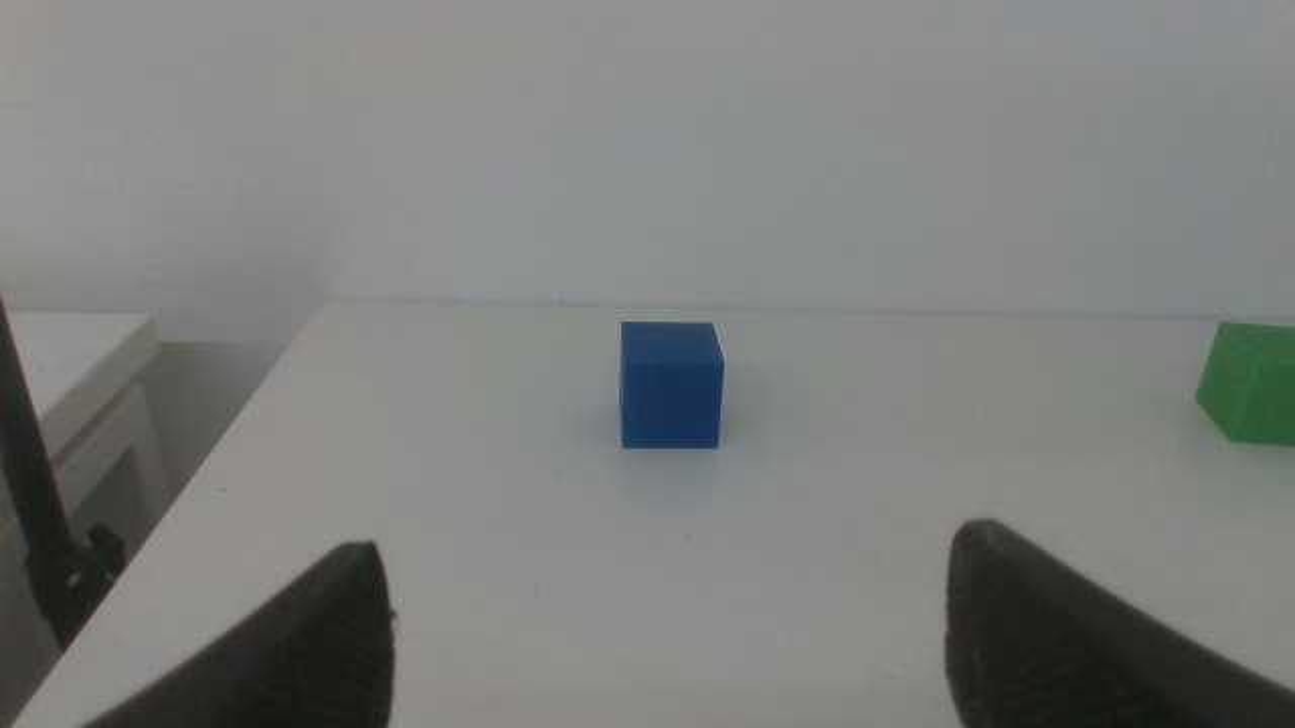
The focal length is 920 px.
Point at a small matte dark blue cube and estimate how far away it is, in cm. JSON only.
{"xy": [672, 385], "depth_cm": 47.0}
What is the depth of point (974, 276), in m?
0.645
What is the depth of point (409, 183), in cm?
61.0
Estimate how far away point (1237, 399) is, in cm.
50.8
